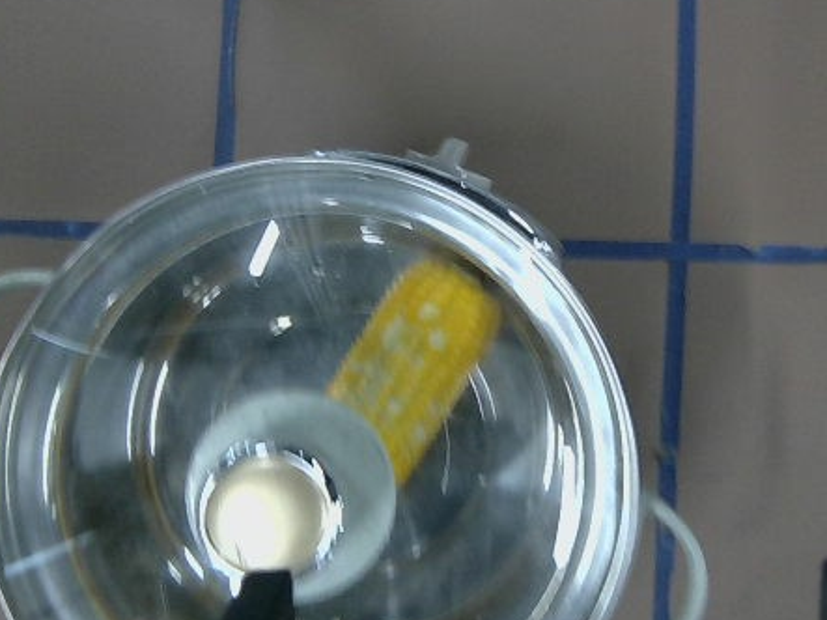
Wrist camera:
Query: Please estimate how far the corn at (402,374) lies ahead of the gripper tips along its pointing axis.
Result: Looking down the gripper's axis, the fingertips are behind the corn at (402,374) by 20.1 cm.
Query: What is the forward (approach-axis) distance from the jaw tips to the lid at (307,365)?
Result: Moving straight along its axis, the tool tip reaches the level of the lid at (307,365) after 25.9 cm.
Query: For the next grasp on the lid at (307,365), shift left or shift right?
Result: From the hand's current position, the lid at (307,365) is to the left.
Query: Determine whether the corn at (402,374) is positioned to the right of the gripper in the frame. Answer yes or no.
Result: no
